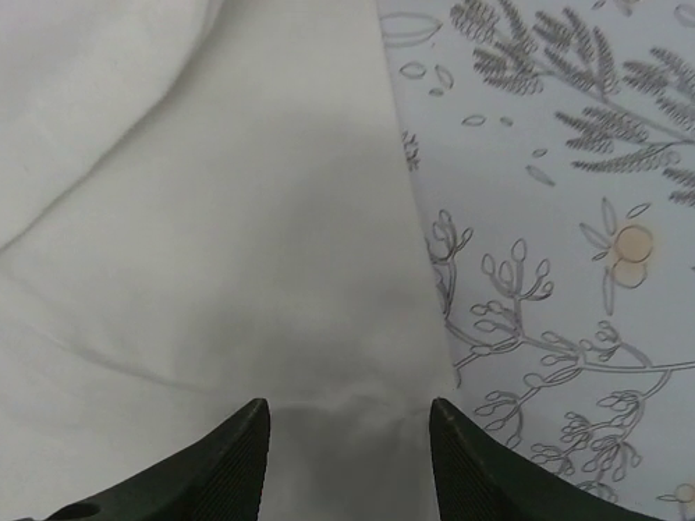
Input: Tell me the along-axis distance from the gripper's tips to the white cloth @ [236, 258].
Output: ~1.5 inches.
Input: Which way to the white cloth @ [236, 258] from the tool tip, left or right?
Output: Left.
